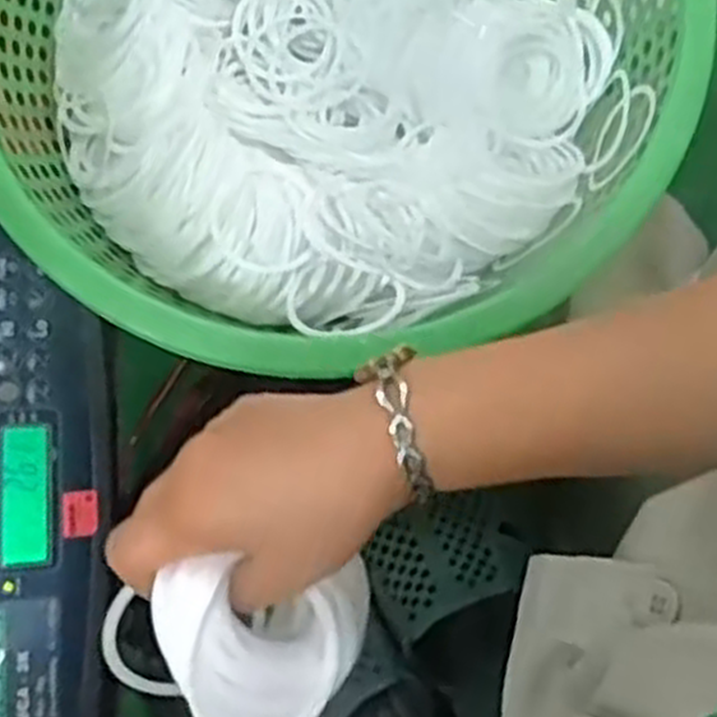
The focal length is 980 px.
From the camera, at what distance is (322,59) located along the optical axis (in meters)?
0.646

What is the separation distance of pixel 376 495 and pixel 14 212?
0.906ft

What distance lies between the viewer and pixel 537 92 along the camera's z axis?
61.8 cm

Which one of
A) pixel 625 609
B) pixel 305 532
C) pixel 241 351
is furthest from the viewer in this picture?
pixel 241 351

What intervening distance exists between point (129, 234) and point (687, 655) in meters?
0.422

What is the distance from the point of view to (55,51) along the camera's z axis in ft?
2.041

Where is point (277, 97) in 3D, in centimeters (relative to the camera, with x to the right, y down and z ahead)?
(-5.3, -17.1, 62.6)

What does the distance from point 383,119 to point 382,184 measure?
8.0cm

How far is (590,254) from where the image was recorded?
513 millimetres

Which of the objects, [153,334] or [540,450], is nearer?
[540,450]

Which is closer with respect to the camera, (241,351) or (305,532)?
(305,532)

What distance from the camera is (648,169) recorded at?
52.2 cm

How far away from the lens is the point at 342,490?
353 millimetres

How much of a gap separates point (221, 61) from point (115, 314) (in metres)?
0.206

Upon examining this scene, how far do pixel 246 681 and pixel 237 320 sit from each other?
25.0 cm

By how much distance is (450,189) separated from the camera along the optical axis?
0.584 meters

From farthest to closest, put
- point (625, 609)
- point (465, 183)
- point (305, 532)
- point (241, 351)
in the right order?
1. point (465, 183)
2. point (241, 351)
3. point (305, 532)
4. point (625, 609)

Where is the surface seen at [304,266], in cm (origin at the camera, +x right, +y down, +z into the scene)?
(-3.1, -5.3, 55.7)

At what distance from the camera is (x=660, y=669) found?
0.842 feet

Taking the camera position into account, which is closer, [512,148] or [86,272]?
[86,272]

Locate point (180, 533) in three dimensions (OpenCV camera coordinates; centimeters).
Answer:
(-6.5, 6.3, 36.3)

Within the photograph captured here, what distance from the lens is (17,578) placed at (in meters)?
0.549

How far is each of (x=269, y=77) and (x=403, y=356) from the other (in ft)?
1.082
